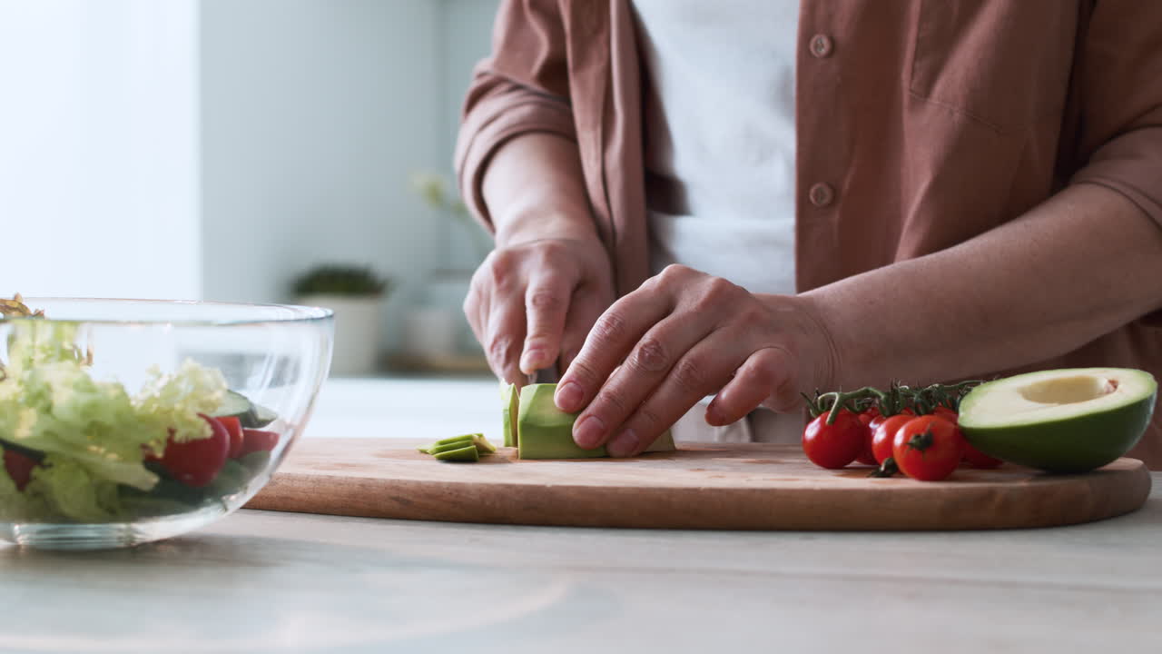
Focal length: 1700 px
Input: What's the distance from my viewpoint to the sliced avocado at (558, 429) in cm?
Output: Looks like 101.0cm.
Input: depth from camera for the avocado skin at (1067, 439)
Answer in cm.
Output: About 88.1cm.
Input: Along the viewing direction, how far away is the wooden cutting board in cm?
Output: The camera is 85.8cm from the wooden cutting board.
